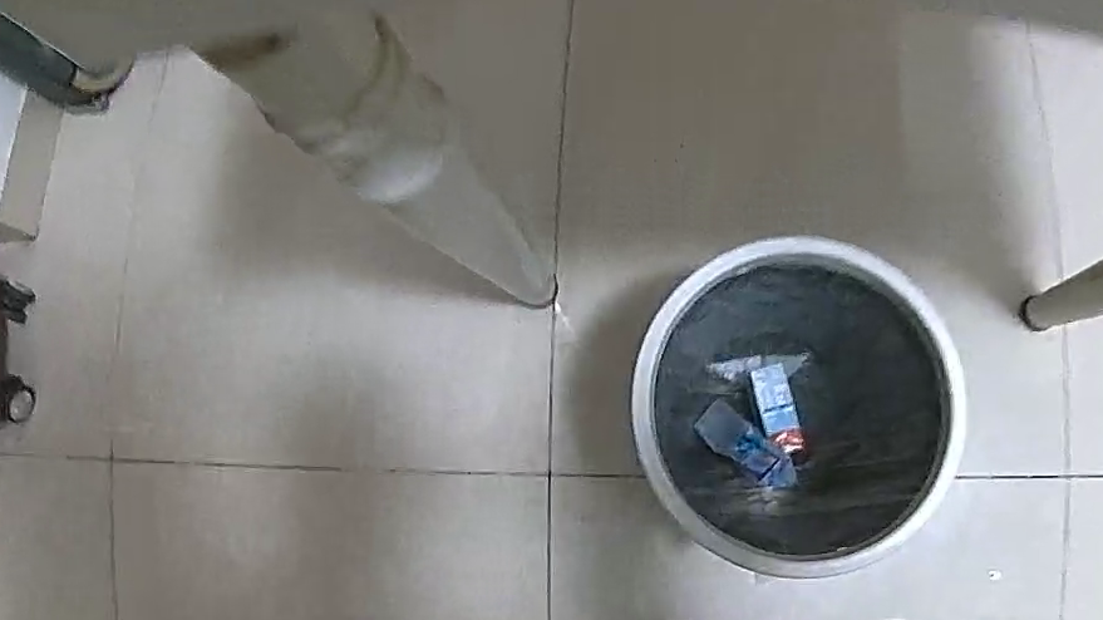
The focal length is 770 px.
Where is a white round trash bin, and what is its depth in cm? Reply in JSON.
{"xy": [798, 378], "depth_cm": 75.0}
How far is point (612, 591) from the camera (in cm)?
79.5
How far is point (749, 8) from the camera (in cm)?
83.5
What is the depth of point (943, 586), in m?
0.799
